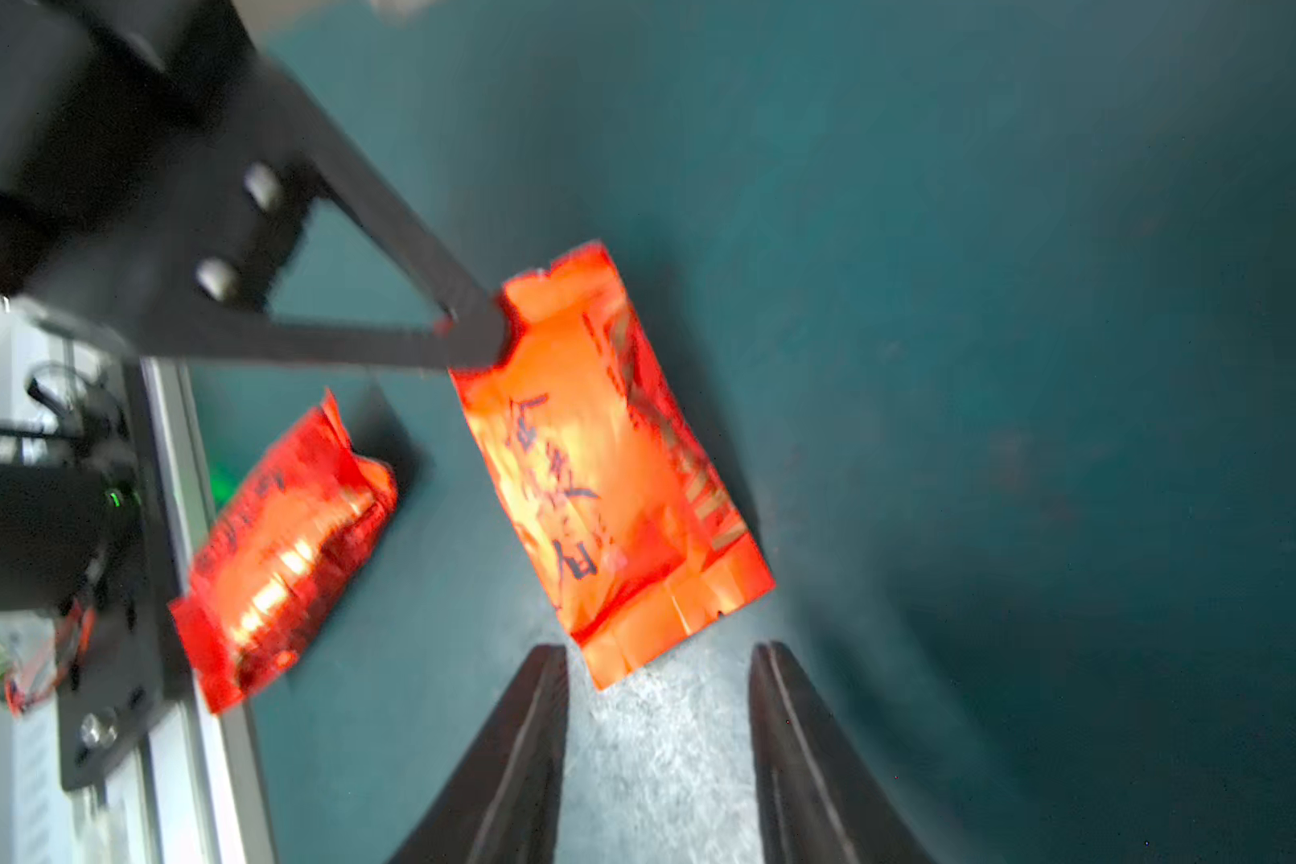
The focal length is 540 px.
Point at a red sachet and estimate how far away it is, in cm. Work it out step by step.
Location: (298, 527)
Edges: (219, 517), (338, 598)
Span in the image = sqrt((338 - 219)^2 + (598 - 517)^2) = 144 px
Physical span ≈ 5.5 cm
Depth = focal length * physical span / span in the image = 540 * 5.5 / 144 = 20.6 cm
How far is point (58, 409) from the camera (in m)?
0.300
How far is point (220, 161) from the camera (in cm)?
11.4
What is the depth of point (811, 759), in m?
0.068
